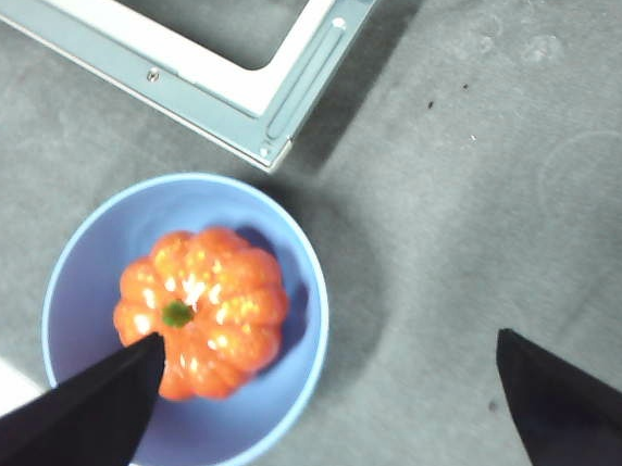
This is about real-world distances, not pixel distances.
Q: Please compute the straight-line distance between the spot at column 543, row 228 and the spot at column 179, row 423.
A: 21 cm.
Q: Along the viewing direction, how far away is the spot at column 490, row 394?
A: 25 cm.
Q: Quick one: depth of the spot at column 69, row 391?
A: 9 cm.
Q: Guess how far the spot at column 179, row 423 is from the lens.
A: 25 cm.
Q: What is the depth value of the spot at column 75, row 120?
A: 32 cm.
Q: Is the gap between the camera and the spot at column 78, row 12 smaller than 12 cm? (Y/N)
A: N.
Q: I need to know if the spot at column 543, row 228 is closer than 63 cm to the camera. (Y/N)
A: Y.
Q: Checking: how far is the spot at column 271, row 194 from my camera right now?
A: 29 cm.
